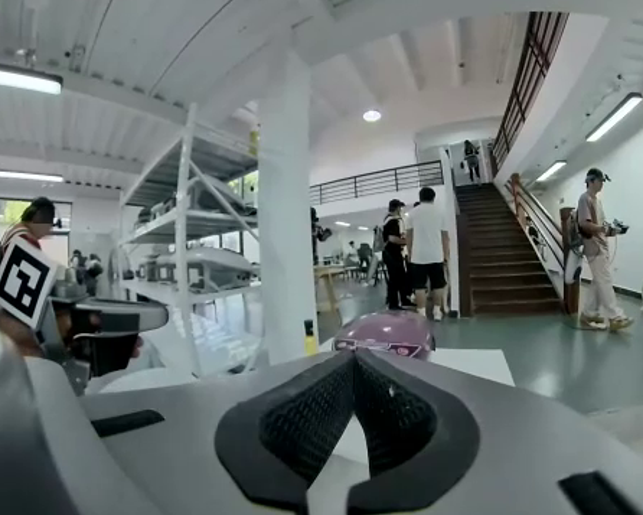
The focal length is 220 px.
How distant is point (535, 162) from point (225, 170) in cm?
495.0

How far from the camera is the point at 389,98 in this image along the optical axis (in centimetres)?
625.9

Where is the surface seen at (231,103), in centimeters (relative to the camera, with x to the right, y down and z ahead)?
(-87.4, -139.3, 170.5)

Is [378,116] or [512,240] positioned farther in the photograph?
[378,116]

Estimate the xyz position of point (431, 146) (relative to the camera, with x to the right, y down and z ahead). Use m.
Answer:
(3.637, -3.765, 6.194)

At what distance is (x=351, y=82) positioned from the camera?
18.334 ft

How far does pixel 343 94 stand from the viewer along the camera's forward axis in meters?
6.138

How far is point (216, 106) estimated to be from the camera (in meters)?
1.743

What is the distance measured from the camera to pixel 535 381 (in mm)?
930

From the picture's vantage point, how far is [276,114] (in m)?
1.220

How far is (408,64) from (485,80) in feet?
8.540

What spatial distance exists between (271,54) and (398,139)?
662.0 centimetres

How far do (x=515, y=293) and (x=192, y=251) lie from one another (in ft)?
11.505

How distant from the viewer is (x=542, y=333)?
1425mm

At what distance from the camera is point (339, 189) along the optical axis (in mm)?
7683

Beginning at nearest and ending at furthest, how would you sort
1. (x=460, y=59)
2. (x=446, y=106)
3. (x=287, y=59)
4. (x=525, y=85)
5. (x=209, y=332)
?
(x=287, y=59) → (x=209, y=332) → (x=525, y=85) → (x=460, y=59) → (x=446, y=106)

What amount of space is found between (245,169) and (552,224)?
3718 mm

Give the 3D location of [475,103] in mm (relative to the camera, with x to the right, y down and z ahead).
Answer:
(4706, -4914, 4869)

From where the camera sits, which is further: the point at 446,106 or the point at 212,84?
the point at 446,106

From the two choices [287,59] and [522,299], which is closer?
[287,59]

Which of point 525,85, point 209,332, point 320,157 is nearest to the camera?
point 209,332

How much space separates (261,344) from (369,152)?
293.45 inches

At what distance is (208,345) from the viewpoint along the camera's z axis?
1417mm
